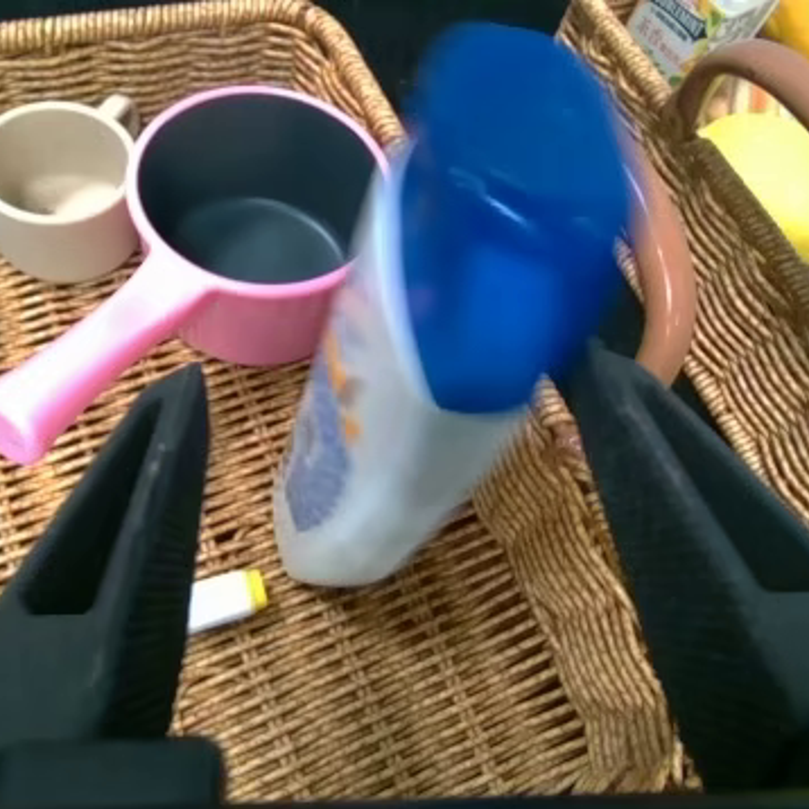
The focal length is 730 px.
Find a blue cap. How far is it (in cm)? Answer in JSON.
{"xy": [514, 181], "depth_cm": 9.1}
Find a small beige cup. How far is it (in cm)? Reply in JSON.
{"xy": [53, 150], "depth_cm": 26.7}
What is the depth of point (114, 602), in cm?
8.1
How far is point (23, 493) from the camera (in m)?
0.24
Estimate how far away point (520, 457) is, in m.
0.22
